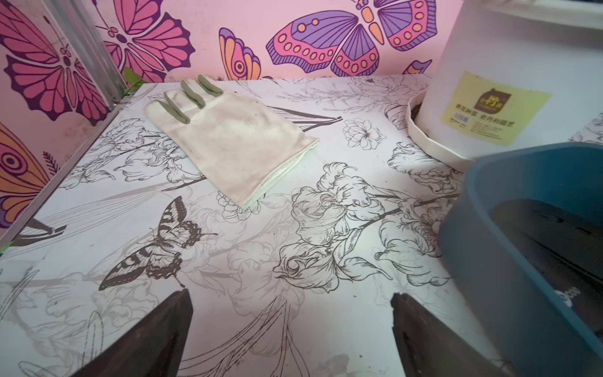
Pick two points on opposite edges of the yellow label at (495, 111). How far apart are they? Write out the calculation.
Physical size: about 5.1 cm
Opposite edges: (487, 141), (503, 84)
Apparent size = sqrt((503 - 487)^2 + (141 - 84)^2) = 59 px
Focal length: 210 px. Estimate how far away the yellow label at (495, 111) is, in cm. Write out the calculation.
Distance = focal length * physical size / apparent size = 210 * 5.1 / 59 = 18.2 cm
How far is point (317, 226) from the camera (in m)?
0.20
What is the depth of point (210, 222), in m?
0.20
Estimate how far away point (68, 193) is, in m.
0.23
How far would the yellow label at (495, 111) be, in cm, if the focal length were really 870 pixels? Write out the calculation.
Distance = focal length * physical size / apparent size = 870 * 5.1 / 59 = 75.2 cm
